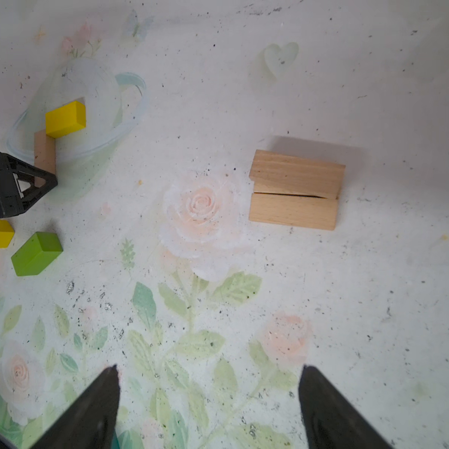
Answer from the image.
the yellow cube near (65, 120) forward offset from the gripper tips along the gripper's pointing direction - 0.311 m
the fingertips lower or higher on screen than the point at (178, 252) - Lower
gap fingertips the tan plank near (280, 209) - 0.166 m
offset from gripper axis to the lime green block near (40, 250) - Left by 0.217 m; down by 0.073 m
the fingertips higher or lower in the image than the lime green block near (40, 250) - Lower
